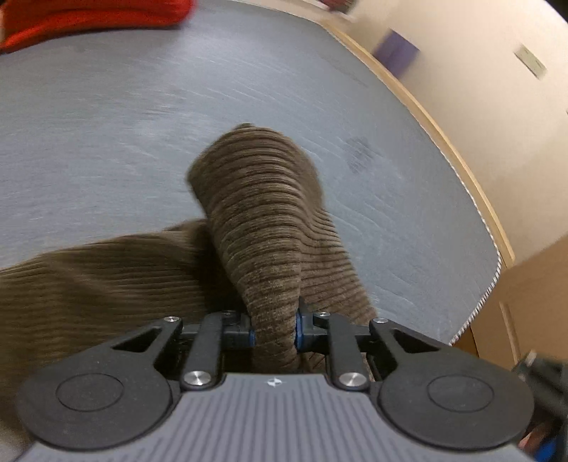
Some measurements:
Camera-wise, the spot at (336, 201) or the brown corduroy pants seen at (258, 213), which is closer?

the brown corduroy pants seen at (258, 213)

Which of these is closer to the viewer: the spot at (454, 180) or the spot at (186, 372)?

The spot at (186, 372) is in front.

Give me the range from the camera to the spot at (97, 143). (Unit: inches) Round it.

The spot at (97, 143) sits about 9 inches away.

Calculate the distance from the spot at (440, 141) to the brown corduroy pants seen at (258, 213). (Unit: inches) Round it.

Best guess: 35 inches.

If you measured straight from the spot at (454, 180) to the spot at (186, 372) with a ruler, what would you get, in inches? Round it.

It comes to 32 inches.

